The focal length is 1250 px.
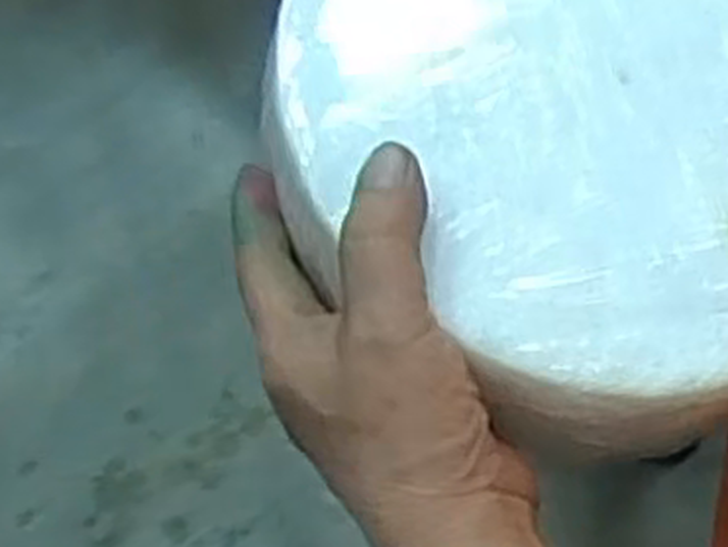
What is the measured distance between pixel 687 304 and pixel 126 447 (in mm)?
751

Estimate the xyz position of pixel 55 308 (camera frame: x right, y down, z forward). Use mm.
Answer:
(-253, 30, 1084)

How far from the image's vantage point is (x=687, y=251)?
341mm

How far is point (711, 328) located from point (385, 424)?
0.307ft

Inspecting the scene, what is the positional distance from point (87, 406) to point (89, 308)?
0.287ft

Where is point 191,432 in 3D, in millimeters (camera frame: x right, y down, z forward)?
(-135, 126, 1017)

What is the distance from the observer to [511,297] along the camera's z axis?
0.332 m

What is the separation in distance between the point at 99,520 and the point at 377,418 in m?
0.724

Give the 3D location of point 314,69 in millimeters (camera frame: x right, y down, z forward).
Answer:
(-13, -57, 353)

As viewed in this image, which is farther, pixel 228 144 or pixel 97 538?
pixel 228 144

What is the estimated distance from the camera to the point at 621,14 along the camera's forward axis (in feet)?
1.215

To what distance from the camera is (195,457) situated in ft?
3.298

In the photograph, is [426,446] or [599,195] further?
[599,195]

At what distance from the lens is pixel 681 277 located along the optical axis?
1.112 feet

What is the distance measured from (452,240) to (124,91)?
0.906m

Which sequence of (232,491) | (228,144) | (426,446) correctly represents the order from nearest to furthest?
(426,446) → (232,491) → (228,144)

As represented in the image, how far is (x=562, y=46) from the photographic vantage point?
36.4 cm

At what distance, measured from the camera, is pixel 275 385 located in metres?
0.353

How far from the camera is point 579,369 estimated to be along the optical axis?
1.080ft

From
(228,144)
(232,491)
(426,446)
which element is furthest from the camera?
(228,144)

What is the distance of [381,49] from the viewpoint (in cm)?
35.8

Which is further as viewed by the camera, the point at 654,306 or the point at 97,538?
the point at 97,538

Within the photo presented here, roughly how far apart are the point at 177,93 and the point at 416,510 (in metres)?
0.926
